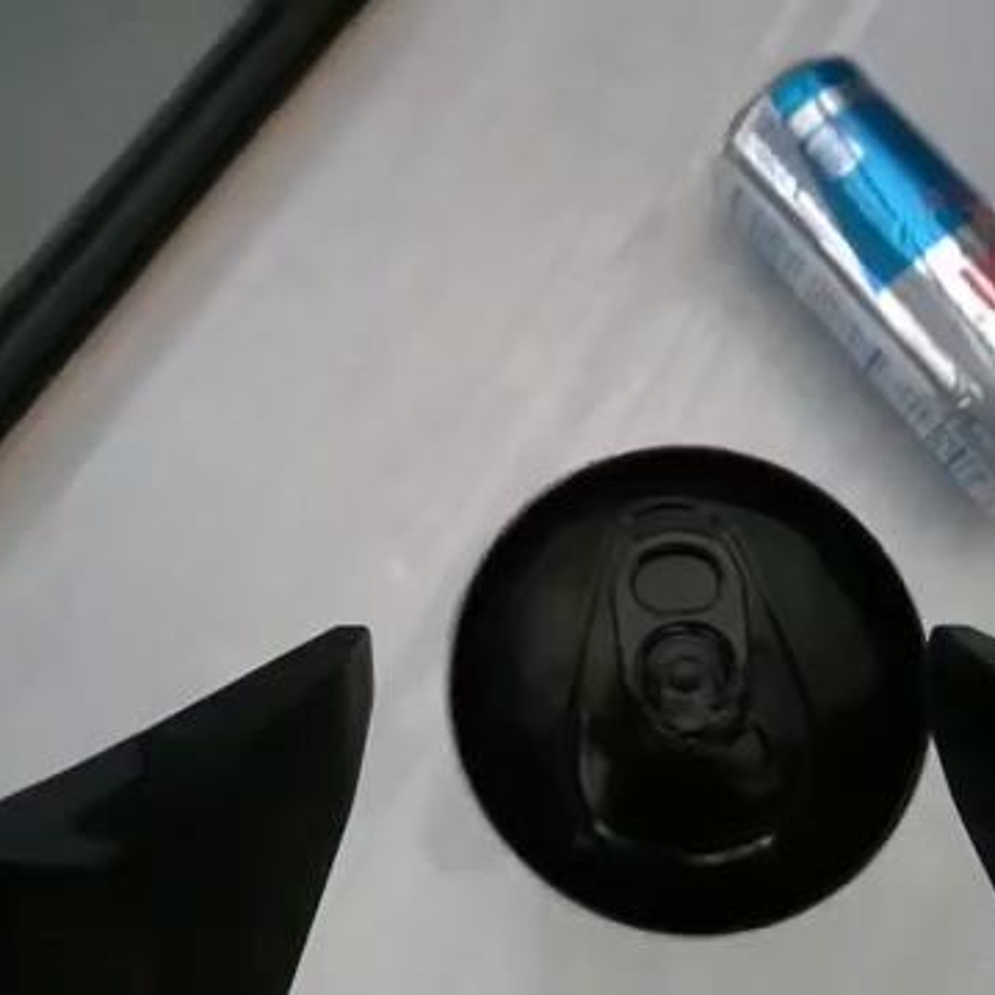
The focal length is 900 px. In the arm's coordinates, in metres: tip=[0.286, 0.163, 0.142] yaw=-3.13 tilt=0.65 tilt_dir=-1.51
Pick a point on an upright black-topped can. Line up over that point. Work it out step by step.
Upright black-topped can: pixel (686, 686)
Spot straight below the gripper: (641, 663)
Error right in the image ≈ 0.004 m
Error up in the image ≈ -0.004 m
Image right, in the arm's axes = (cos(yaw), sin(yaw)) = (cos(-3.13), sin(-3.13)) = (-1.000, -0.012)
Image up, in the arm's axes = (-sin(yaw), cos(yaw)) = (0.012, -1.000)
Move = error right · image right + error up · image up = 0.004 · (-1.000, -0.012) + (-0.004) · (0.012, -1.000) = (-0.004, 0.004) m
New position = tip + move = (0.286, 0.163) + (-0.004, 0.004) = (0.282, 0.167) m
Length of the move = √((-0.004)² + 0.004²) = 0.006 m
Lined up already (within 0.02 m)? 0.006 < 0.02, so yes
